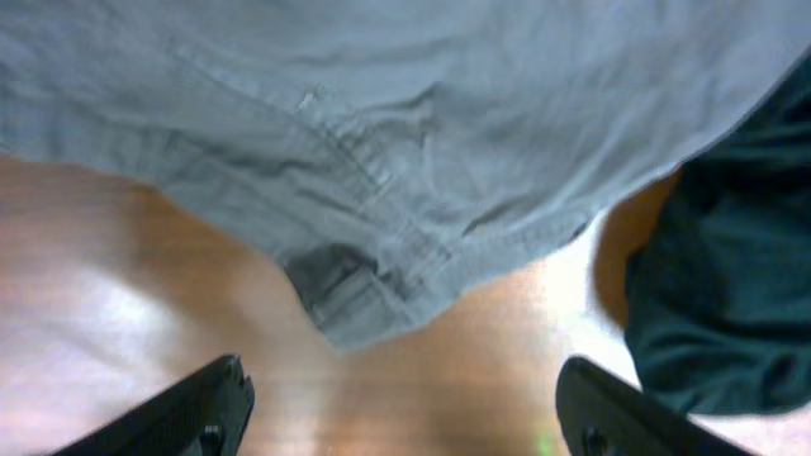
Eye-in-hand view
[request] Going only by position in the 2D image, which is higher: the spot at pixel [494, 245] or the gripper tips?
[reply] In the 2D image, the spot at pixel [494, 245] appears higher than the gripper tips.
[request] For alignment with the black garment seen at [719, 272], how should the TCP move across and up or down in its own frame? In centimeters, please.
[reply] It's 16.6 centimeters to the right and 4.0 centimeters down in the gripper's frame.
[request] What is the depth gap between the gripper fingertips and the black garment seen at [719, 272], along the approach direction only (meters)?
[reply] About 0.115 meters, forward only.
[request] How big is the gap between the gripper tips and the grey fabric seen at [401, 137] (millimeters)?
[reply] About 172 millimeters.
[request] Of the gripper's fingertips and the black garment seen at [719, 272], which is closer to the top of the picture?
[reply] The black garment seen at [719, 272] is nearer the top of the picture than the gripper's fingertips.
